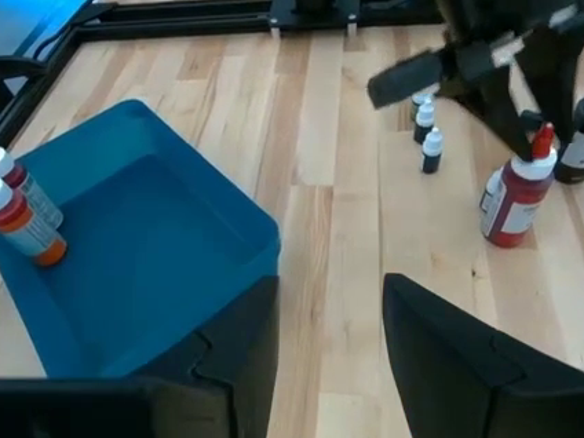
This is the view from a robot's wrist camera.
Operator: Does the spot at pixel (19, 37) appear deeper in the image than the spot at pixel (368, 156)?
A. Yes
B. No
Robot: A
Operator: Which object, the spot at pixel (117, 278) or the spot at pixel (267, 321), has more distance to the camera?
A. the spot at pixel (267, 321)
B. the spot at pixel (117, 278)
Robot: B
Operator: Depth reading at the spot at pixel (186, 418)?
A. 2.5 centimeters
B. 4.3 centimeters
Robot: B
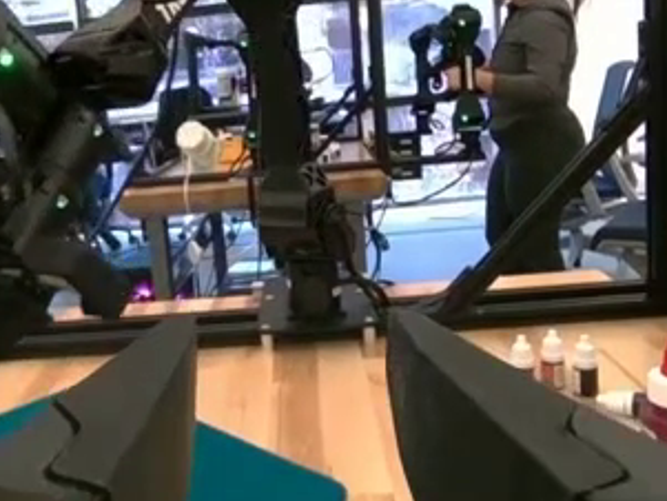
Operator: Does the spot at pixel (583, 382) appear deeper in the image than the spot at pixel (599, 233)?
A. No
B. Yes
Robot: A
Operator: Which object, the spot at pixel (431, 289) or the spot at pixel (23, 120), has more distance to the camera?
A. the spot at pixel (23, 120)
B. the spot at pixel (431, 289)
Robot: B
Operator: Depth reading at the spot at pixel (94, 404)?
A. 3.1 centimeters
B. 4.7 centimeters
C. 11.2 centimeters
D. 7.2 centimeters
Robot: D
